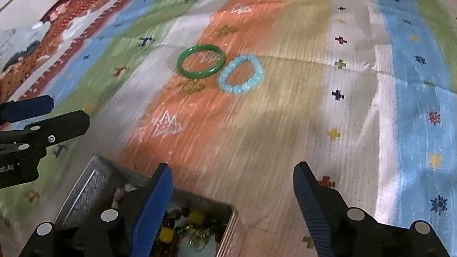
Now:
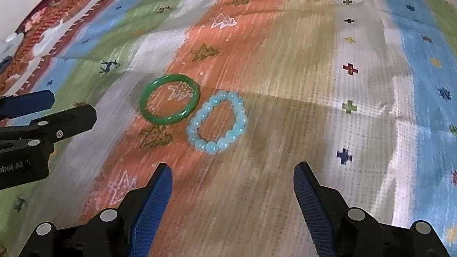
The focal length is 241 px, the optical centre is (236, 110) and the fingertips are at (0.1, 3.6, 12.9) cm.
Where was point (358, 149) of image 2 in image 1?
[348, 91]
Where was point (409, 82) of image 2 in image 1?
[388, 49]
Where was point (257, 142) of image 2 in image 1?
[272, 86]
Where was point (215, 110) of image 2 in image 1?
[239, 67]
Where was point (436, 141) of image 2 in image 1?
[413, 90]
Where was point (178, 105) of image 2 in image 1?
[208, 65]
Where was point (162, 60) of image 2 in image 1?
[192, 36]
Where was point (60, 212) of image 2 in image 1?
[105, 147]
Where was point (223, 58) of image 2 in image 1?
[242, 34]
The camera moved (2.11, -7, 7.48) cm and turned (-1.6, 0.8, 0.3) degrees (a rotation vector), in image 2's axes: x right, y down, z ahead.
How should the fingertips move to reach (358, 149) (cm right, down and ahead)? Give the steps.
In image 1: (348, 91)
Lens distortion: too large to triangulate
Estimated depth ≈ 20.6 cm
Right of the camera ≈ 11.5 cm
Down from the camera ≈ 3.7 cm
Offset = (right, down, depth) − fingertips = (11.5, 3.7, 20.6) − (0.1, 3.6, 12.9) = (11.4, 0.1, 7.7) cm
Would the fingertips close on that exact spot? no
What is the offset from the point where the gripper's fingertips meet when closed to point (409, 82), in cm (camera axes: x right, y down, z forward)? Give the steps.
In image 1: (388, 49)
Lens distortion: too large to triangulate
Estimated depth ≈ 23.9 cm
Right of the camera ≈ 21.2 cm
Down from the camera ≈ -3.5 cm
Offset = (right, down, depth) − fingertips = (21.2, -3.5, 23.9) − (0.1, 3.6, 12.9) = (21.1, -7.1, 11.0) cm
Would the fingertips close on that exact spot? no
